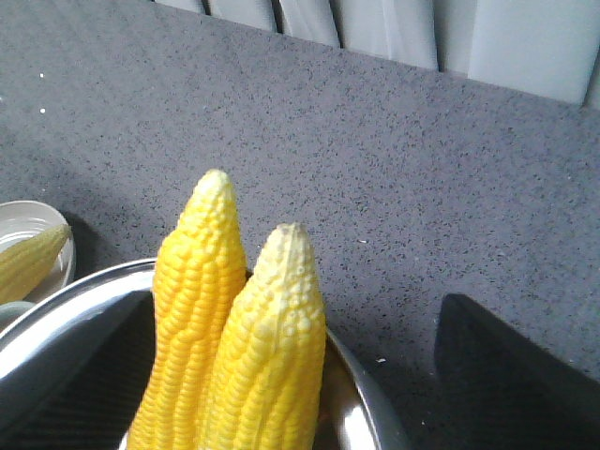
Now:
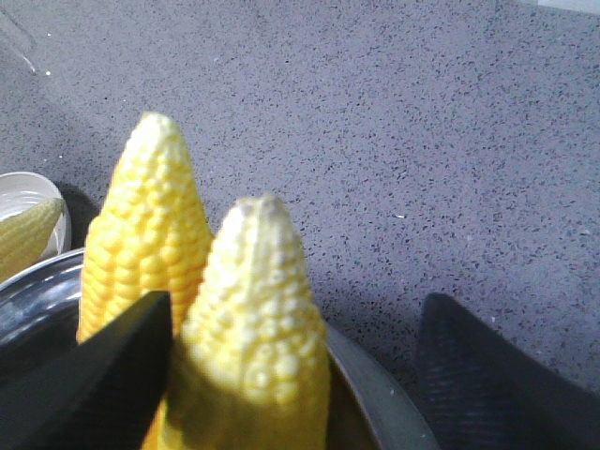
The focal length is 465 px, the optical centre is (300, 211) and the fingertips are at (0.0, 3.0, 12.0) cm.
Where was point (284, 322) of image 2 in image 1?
[303, 297]
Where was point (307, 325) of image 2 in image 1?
[315, 301]
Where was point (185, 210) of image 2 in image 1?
[231, 232]
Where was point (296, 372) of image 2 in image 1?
[309, 328]
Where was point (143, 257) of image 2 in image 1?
[205, 262]
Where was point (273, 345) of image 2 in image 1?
[296, 311]
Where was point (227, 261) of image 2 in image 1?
[271, 260]
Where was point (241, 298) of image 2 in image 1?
[279, 282]
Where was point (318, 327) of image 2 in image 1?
[321, 303]
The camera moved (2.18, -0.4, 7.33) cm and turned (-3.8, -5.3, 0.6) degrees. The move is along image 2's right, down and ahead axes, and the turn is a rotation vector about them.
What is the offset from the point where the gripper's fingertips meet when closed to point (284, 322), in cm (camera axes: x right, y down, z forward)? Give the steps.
In image 1: (303, 297)
Lens distortion: small
Without the rotation = (303, 297) rotated by (3.8, 5.3, -0.6) degrees = (347, 266)
Disparity in x = 347 - 284 = 63 px
Pixels from centre = 347 - 300 = 47 px
Depth = (focal length * move right - pixels from centre * move ahead) / disparity = (465 * 2.18 - 47 * 7.33) / 63 = (1013.7 - 344.51) / 63 = 669.19 / 63 = 10.6 cm
Right of the camera = (x - centre x) * depth / focal length = (284 - 300) * 10.6 / 465 = -0.4 cm
Down from the camera = (y - centre y) * depth / focal length = (322 - 211) * 10.6 / 465 = 2.5 cm
Offset = (right, down, depth) - fingertips = (-0.4, 2.5, 10.6) - (0.0, 3.0, 12.0) = (-0.4, -0.5, -1.4) cm
Is that point where the fingertips would close? yes
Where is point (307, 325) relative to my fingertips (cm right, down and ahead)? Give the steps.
In image 1: (315, 301)
Lens distortion: small
Without the rotation = (315, 301) rotated by (3.8, 5.3, -0.6) degrees = (359, 269)
Disparity in y = 269 - 325 = -56 px
Pixels from centre = 269 - 211 = 58 px
Depth = (focal length * move down - pixels from centre * move ahead) / disparity = (465 * (-0.4) - 58 * 7.33) / (-56) = (-186 - 425.14) / (-56) = -611.14 / (-56) = 10.9 cm
Right of the camera = (x - centre x) * depth / focal length = (307 - 300) * 10.9 / 465 = 0.2 cm
Down from the camera = (y - centre y) * depth / focal length = (325 - 211) * 10.9 / 465 = 2.7 cm
Offset = (right, down, depth) - fingertips = (0.2, 2.7, 10.9) - (0.0, 3.0, 12.0) = (0.2, -0.3, -1.1) cm
Is that point where the fingertips would close? yes
